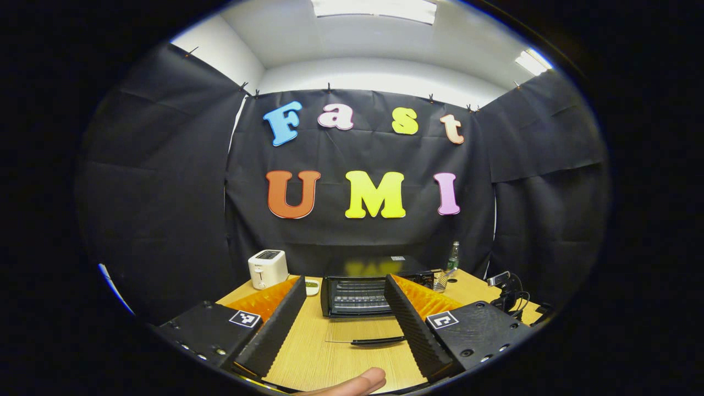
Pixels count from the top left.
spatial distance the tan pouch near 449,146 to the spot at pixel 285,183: Not in view
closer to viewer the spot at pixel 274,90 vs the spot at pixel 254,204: The spot at pixel 254,204
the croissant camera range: Not found
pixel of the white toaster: 268,269
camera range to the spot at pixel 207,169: 67.2 centimetres
